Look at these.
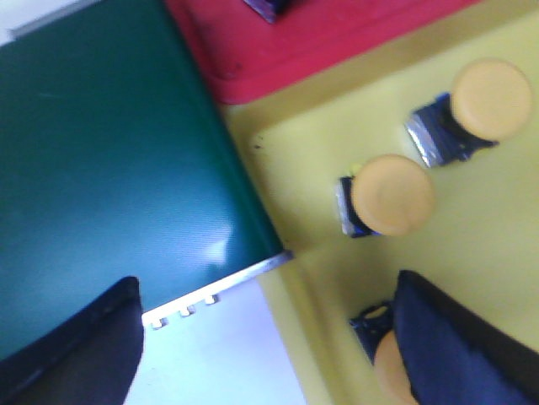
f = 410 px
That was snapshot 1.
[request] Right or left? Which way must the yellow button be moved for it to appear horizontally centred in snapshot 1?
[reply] left
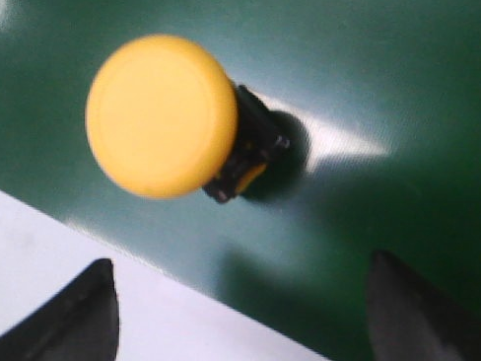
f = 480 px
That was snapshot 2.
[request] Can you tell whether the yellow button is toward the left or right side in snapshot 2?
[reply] left
